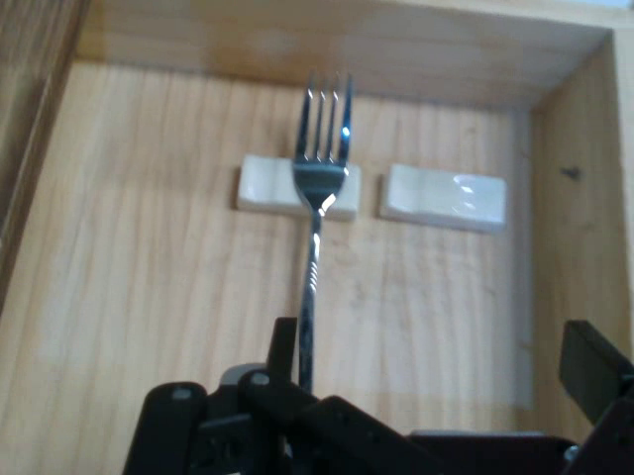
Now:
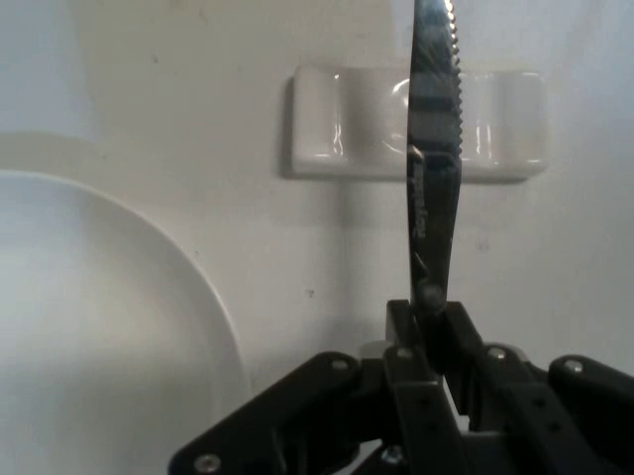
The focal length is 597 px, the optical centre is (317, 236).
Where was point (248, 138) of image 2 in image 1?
out of view
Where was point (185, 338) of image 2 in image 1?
out of view
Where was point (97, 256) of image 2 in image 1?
out of view
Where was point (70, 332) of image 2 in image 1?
out of view
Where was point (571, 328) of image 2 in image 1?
out of view
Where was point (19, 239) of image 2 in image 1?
out of view
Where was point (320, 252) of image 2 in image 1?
out of view
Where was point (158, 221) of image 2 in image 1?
out of view
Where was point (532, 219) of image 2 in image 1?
out of view
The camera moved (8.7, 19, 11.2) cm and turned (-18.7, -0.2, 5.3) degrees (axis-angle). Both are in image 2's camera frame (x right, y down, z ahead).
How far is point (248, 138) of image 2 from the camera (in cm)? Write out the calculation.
In image 1: out of view, so can't triangulate
Estimated depth ≈ 24.6 cm
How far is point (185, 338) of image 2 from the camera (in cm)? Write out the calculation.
In image 1: out of view, so can't triangulate
Estimated depth ≈ 23.2 cm
